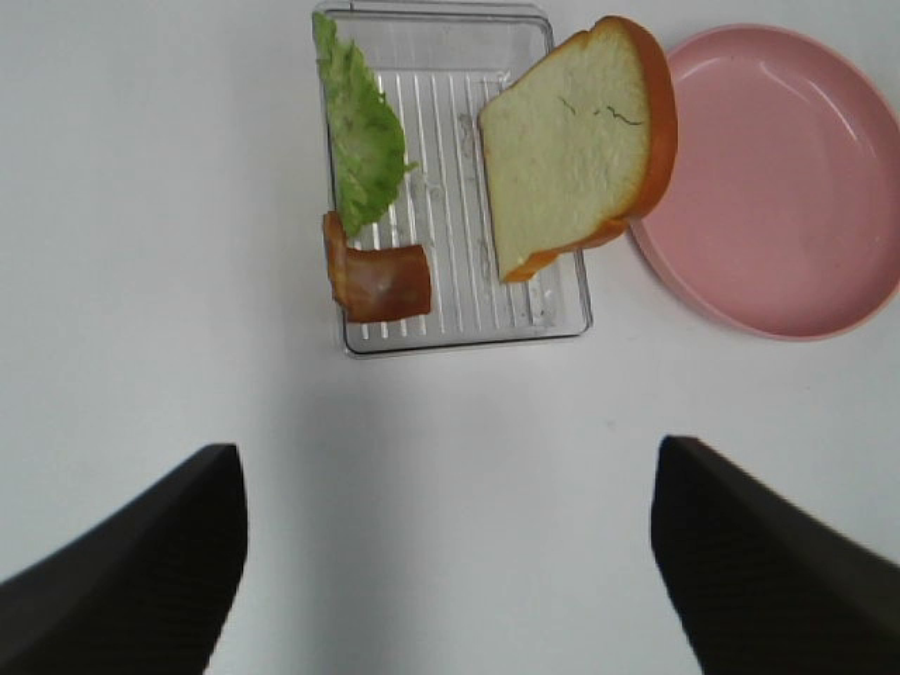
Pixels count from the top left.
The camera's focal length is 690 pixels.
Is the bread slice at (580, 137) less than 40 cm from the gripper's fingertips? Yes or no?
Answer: Yes
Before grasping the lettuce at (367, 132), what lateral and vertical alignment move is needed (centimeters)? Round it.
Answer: Left by 4 cm; up by 2 cm
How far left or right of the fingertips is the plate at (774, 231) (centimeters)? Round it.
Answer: Right by 22 cm
